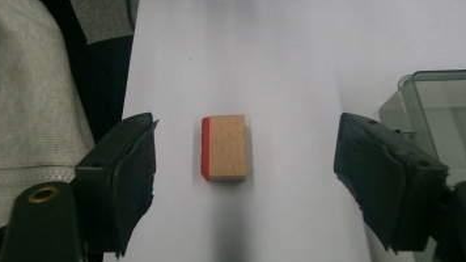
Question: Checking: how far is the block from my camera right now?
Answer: 16.2 cm.

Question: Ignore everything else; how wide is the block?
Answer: 2.4 cm.

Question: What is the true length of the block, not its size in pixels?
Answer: 3.6 cm.

